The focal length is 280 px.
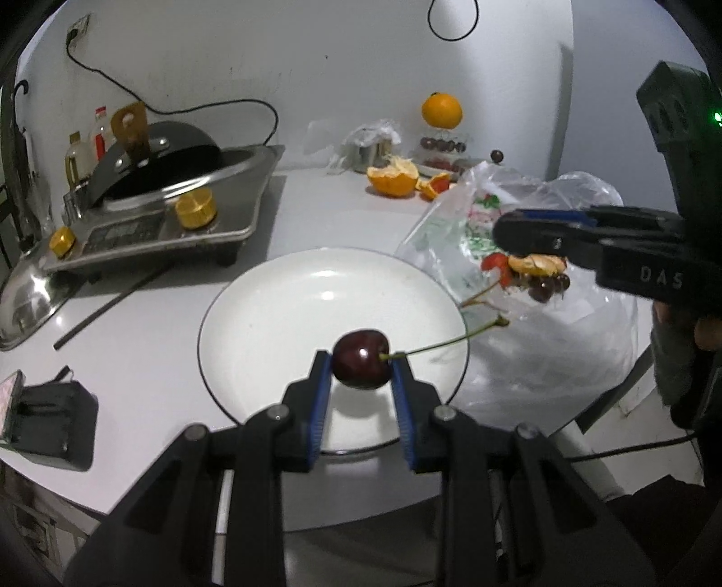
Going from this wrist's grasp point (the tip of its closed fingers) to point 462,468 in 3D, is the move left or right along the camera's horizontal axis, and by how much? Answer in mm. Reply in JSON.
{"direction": "right", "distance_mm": 26}

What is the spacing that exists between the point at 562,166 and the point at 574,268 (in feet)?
1.654

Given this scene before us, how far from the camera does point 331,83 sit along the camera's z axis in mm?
527

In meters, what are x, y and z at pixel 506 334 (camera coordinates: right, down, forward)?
(0.128, 0.038, 0.215)

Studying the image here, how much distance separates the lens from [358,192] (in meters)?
0.488

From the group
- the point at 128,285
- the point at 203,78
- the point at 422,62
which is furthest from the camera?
the point at 422,62

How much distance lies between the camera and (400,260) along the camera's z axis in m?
0.239

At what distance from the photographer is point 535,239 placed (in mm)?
116

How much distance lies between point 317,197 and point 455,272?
0.290 meters

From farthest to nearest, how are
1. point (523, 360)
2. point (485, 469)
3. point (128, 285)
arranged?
1. point (128, 285)
2. point (523, 360)
3. point (485, 469)

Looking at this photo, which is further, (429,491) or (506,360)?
(506,360)

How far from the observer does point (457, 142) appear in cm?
55.4

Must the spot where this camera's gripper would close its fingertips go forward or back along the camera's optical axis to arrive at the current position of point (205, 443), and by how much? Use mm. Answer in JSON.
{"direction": "back", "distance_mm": 71}

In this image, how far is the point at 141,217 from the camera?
0.740 feet

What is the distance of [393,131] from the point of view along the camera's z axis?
0.539 metres

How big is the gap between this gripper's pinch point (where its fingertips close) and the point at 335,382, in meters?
0.050

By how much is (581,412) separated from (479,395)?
0.098 m

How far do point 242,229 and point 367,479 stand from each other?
0.212 metres

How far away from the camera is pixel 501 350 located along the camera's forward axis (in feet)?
0.660

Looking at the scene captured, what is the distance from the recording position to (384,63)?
0.516 meters

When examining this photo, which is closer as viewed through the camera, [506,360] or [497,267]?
[506,360]

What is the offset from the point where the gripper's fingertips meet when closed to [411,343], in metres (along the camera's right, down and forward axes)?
(0.039, 0.003, 0.068)

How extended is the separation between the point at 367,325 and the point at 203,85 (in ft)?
2.209

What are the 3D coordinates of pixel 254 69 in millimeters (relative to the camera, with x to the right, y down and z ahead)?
(-243, -518, 457)

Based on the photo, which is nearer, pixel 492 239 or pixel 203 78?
pixel 492 239

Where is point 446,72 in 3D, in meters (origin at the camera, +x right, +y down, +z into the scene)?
(0.241, -0.600, 0.550)

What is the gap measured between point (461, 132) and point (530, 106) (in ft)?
1.054
